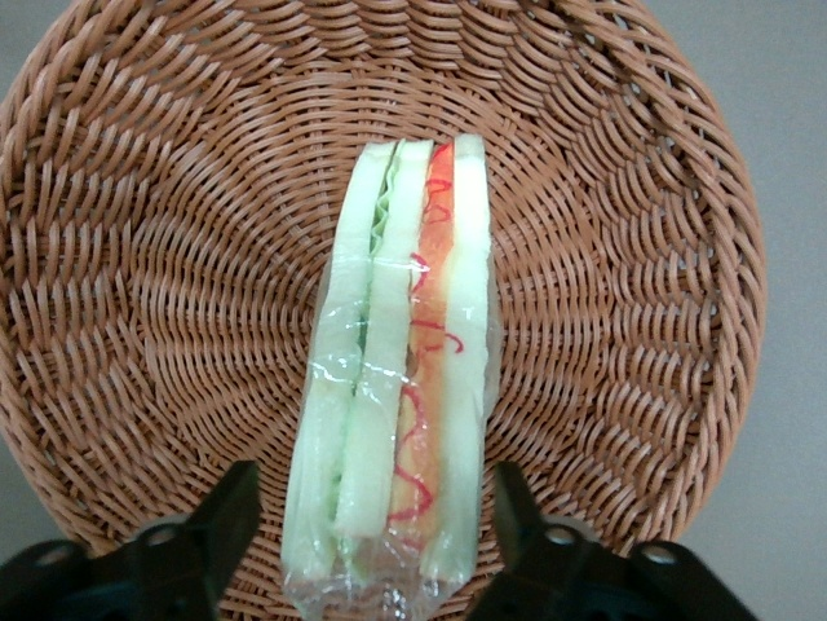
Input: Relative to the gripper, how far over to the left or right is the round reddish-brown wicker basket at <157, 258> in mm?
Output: Best guess: 104 mm to the left.
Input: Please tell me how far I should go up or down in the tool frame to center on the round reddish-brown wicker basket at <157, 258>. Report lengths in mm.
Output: Moving 68 mm up aligns it.
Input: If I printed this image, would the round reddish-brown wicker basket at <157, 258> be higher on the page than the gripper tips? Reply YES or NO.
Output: YES.
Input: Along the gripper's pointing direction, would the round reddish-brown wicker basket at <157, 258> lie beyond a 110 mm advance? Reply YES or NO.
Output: NO
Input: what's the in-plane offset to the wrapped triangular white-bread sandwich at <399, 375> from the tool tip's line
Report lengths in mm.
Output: Jog 7 mm to the right and 41 mm up.
